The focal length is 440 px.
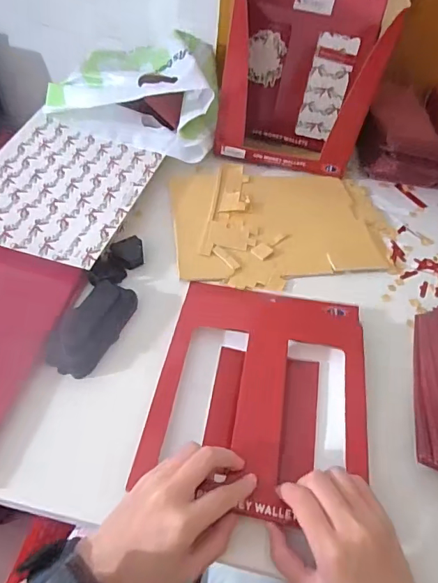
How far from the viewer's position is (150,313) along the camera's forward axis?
47.7 cm

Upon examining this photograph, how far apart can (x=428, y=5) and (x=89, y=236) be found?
62.5 centimetres

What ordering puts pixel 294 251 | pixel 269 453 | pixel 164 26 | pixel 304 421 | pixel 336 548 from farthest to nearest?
1. pixel 164 26
2. pixel 294 251
3. pixel 304 421
4. pixel 269 453
5. pixel 336 548

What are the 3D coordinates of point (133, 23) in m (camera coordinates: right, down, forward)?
(-0.156, -0.491, 0.773)

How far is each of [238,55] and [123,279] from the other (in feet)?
1.05

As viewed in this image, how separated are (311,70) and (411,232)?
0.28 metres

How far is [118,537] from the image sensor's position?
0.32 m

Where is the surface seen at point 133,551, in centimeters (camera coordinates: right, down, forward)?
(-5.8, 17.7, 30.8)

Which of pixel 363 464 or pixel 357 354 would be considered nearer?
pixel 363 464

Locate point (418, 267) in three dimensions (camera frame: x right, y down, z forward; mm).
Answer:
(253, -31, 561)

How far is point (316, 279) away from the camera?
0.53m

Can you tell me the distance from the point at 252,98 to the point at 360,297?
361mm

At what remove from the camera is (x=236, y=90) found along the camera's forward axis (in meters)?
0.58

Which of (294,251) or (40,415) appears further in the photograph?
(294,251)

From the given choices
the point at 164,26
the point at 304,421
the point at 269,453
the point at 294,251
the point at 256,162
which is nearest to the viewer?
the point at 269,453

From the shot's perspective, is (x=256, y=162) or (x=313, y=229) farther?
(x=256, y=162)

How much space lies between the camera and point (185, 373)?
1.410 ft

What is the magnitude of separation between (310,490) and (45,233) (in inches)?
15.10

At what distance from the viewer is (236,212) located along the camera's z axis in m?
0.58

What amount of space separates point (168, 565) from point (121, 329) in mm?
221

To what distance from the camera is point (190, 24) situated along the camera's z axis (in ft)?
2.42

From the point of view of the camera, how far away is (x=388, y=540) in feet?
1.04

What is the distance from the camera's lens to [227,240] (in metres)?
0.55
